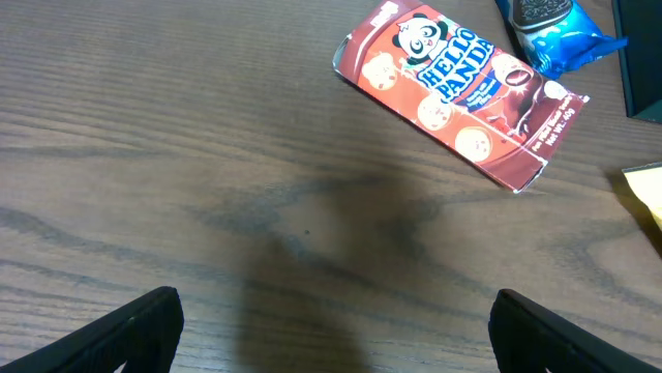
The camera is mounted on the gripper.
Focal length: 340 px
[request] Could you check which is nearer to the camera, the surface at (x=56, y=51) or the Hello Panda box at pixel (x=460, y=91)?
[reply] Hello Panda box at pixel (x=460, y=91)
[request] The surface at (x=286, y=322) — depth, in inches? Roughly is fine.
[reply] 7
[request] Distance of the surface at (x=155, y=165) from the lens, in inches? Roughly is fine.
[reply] 8
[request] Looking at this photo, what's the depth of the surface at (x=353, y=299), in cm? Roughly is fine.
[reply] 19
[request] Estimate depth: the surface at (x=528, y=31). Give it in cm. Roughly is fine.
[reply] 24
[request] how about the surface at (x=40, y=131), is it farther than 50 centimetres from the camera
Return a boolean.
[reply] False
